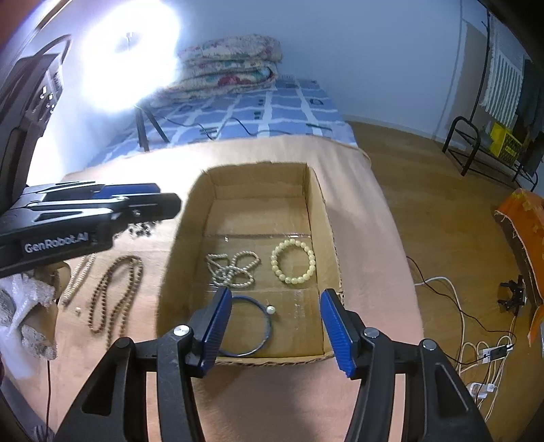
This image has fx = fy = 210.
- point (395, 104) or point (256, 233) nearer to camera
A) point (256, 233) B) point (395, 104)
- A) point (256, 233)
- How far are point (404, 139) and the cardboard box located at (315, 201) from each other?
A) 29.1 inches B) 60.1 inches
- B) 60.1 inches
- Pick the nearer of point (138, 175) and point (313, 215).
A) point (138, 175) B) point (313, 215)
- B) point (313, 215)
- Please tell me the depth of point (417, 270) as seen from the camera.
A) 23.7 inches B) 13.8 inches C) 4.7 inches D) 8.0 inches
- A) 23.7 inches
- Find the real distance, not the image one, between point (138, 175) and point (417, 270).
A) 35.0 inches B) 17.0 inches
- A) 35.0 inches
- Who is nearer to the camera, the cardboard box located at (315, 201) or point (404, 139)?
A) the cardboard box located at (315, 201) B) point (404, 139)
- A) the cardboard box located at (315, 201)
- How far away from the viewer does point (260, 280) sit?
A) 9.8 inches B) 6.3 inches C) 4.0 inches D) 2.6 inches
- A) 9.8 inches
